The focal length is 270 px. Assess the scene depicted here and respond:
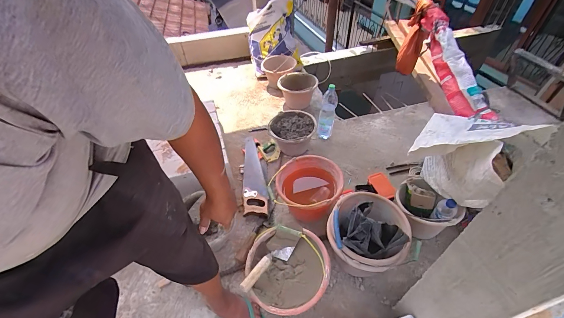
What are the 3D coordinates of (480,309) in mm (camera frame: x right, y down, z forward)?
(398, 302, 544)

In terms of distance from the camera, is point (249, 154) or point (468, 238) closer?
point (468, 238)

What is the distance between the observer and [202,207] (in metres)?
0.605

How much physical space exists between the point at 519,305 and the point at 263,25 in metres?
2.078

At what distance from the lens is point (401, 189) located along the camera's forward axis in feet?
3.913

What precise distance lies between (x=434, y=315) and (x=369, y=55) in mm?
2447

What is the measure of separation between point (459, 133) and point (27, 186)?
103.5 cm

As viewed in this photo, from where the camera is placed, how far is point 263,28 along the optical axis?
2035mm

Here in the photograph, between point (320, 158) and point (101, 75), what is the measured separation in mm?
1108

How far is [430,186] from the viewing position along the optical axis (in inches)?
43.47

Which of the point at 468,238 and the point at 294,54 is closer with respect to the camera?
the point at 468,238

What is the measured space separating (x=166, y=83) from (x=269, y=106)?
5.220 ft

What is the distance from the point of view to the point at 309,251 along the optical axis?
3.169 ft

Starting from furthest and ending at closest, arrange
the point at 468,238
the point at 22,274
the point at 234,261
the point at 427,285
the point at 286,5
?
the point at 286,5 → the point at 234,261 → the point at 427,285 → the point at 468,238 → the point at 22,274

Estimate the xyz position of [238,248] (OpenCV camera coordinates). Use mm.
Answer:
(-187, 383, 1164)

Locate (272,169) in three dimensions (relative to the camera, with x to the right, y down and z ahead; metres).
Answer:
(-0.048, 0.054, 1.442)

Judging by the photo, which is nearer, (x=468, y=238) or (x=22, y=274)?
(x=22, y=274)

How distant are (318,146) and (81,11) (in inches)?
58.24

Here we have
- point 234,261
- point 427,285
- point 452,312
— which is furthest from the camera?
point 234,261

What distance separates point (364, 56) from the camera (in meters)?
2.602

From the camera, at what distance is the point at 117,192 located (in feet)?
1.559

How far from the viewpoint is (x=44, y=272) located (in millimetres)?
439

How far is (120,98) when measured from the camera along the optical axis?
0.228 m
